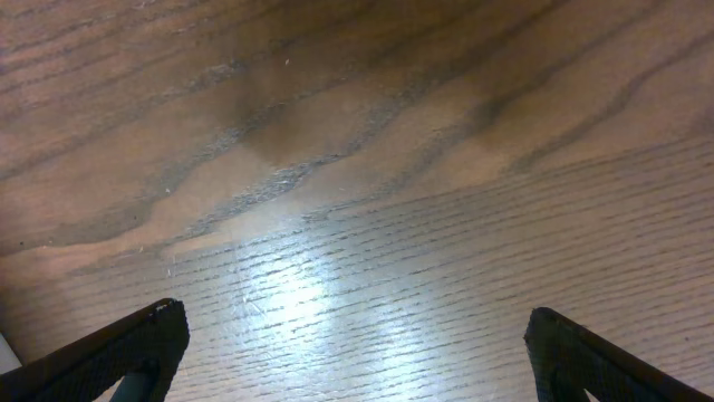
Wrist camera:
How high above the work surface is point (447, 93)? Its height is 0 millimetres.
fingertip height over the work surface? The drop is 56 millimetres.
